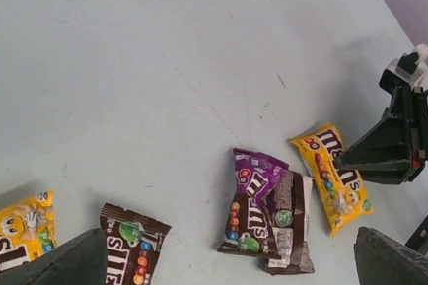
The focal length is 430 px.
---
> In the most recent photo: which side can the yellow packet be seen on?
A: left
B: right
B: right
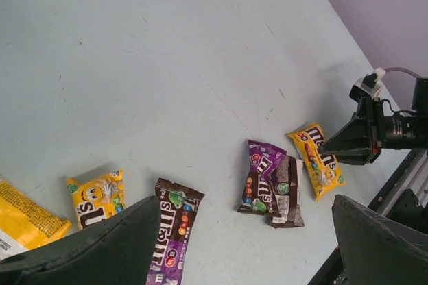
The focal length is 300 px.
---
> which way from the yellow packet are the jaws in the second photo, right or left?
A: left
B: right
A: left
